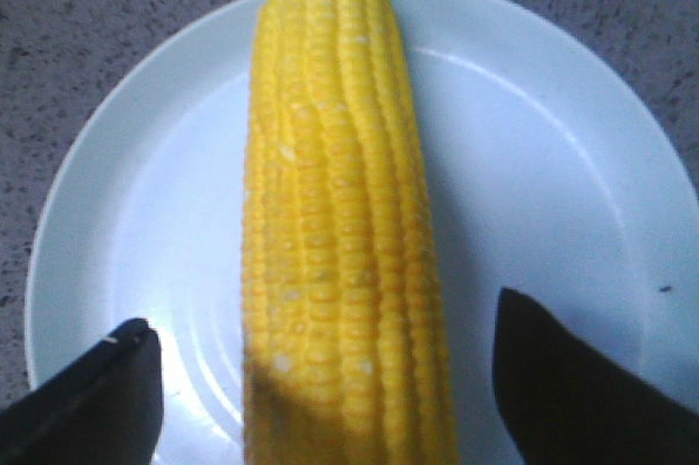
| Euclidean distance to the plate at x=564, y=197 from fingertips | 3.6 inches |
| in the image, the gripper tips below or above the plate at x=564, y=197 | below |
